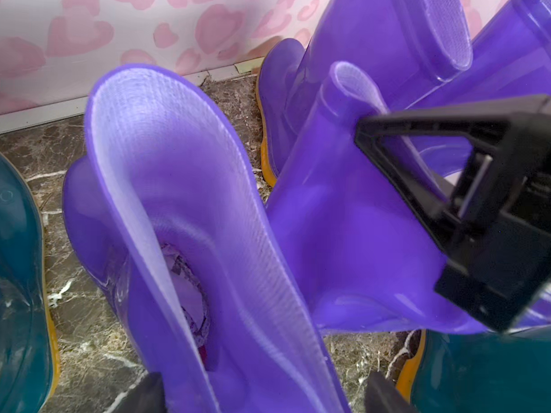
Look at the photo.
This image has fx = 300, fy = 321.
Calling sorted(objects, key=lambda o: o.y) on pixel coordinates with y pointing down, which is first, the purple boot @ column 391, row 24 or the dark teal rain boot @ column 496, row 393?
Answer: the purple boot
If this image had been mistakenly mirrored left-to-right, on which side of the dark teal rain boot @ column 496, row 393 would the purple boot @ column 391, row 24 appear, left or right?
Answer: right
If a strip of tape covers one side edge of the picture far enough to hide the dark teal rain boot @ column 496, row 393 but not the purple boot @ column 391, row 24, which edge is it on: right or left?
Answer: right
